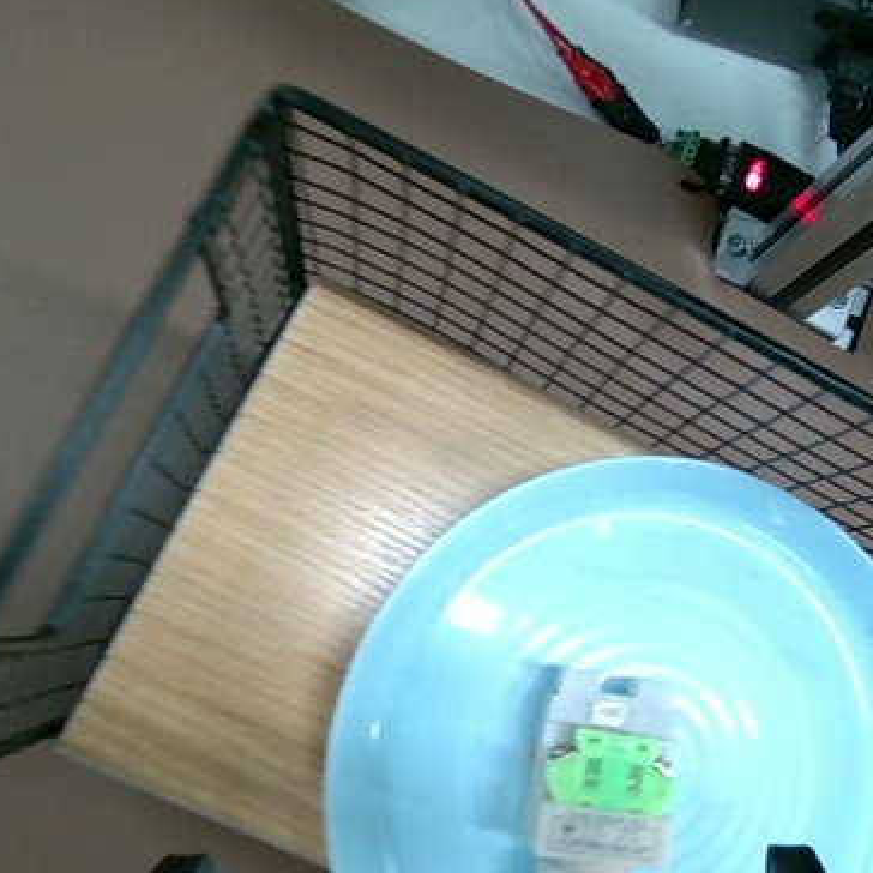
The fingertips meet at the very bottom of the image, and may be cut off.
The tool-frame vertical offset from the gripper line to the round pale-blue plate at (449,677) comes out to 7 millimetres up.
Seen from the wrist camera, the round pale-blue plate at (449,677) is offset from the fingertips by 20 millimetres to the left.
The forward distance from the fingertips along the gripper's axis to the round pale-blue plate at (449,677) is 107 millimetres.
